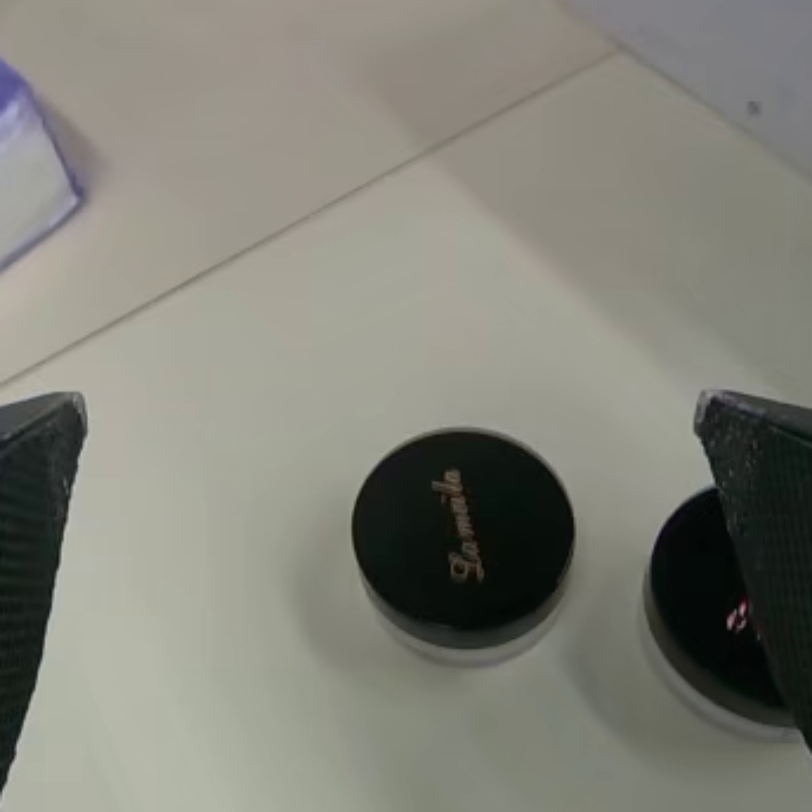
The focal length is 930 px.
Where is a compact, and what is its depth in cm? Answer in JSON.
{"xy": [463, 529], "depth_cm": 21.5}
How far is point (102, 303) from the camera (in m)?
0.324
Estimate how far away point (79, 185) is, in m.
0.347
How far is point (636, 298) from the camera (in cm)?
27.7
